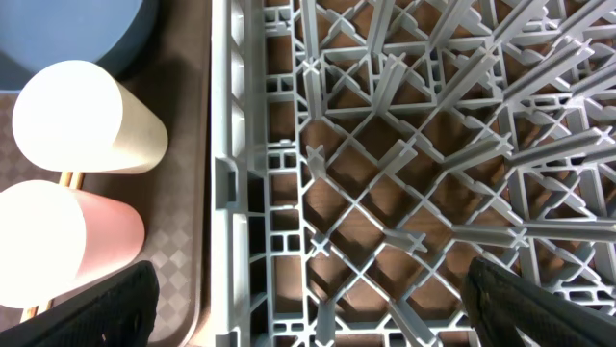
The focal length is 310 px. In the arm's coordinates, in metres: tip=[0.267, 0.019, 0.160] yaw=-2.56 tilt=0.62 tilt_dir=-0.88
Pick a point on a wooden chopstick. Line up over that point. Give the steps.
Wooden chopstick: at (71, 178)
Where the gripper would land: (321, 254)
Gap right in the picture ≈ -0.225 m
Gap up in the picture ≈ 0.062 m
Picture right, in the arm's axes = (cos(yaw), sin(yaw)) = (cos(-2.56), sin(-2.56)) = (-0.836, -0.549)
Picture up, in the arm's axes = (-sin(yaw), cos(yaw)) = (0.549, -0.836)
Move = gap right × picture right + gap up × picture up = -0.225 × (-0.836, -0.549) + 0.062 × (0.549, -0.836) = (0.222, 0.072) m
Goal = tip + move = (0.267, 0.019) + (0.222, 0.072) = (0.489, 0.091) m
Distance to move = √(0.222² + 0.072²) = 0.233 m
Lined up already (within 0.02 m)? 0.233 ≥ 0.02, so no
